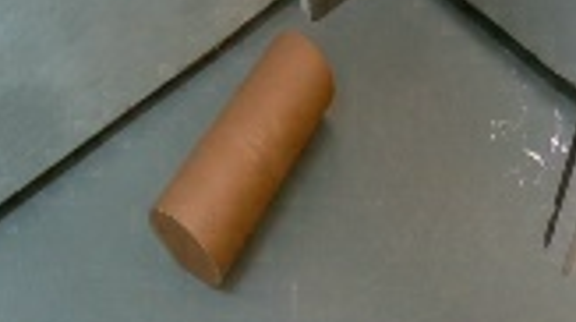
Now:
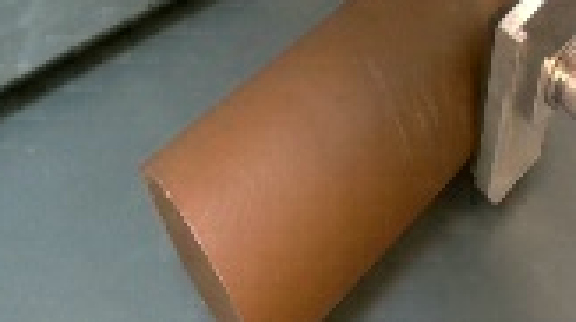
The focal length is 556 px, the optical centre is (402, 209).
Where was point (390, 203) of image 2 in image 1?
[251, 197]
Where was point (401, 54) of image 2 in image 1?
[251, 132]
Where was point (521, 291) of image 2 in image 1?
[322, 229]
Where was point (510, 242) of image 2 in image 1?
[319, 207]
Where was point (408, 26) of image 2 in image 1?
[254, 118]
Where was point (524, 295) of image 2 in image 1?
[324, 231]
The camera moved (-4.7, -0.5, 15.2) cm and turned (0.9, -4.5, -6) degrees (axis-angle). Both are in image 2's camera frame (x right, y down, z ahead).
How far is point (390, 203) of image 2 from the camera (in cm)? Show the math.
Match in image 1: (251, 197)
Lens distortion: small
With the camera's turn undone = (251, 197) rotated by (-0.9, 4.5, 6) degrees = (299, 193)
Disparity in x = 299 − 390 = -91 px
Pixels from centre = 299 − 402 = -103 px
Depth = (focal length × move right − pixels from centre × move ahead) / disparity = (556 × (-4.7) − (-103) × 15.2) / (-91) = (-2613.2 − (-1565.6)) / (-91) = -1047.6 / (-91) = 11.5 cm
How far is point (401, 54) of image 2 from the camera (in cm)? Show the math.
Match in image 1: (251, 132)
Lens distortion: small, but non-square pixels can throw off triangulation
Depth ≈ 11.3 cm
